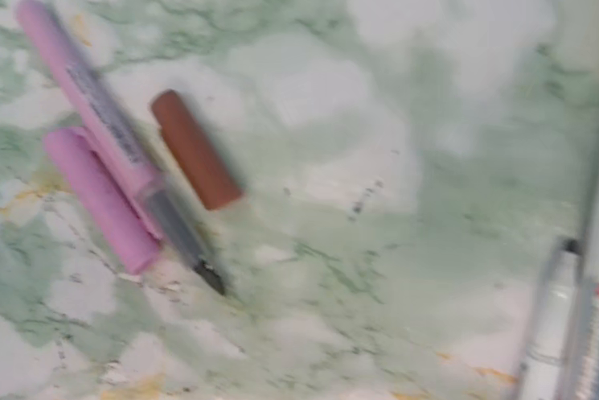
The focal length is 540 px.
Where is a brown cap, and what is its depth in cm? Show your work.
Pixel: (196, 150)
Opposite edges: (157, 96), (229, 204)
Apparent size = √((229 - 157)² + (204 - 96)²) = 130 px
Physical size ≈ 4.2 cm
Distance from the camera = focal length × physical size / apparent size = 540 × 4.2 / 130 = 17.4 cm
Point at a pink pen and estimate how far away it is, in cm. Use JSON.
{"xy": [92, 114], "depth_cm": 18.7}
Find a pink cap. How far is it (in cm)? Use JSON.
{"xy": [100, 199], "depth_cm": 18.7}
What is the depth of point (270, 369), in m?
0.185
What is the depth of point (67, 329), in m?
0.209
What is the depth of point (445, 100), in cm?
16.1
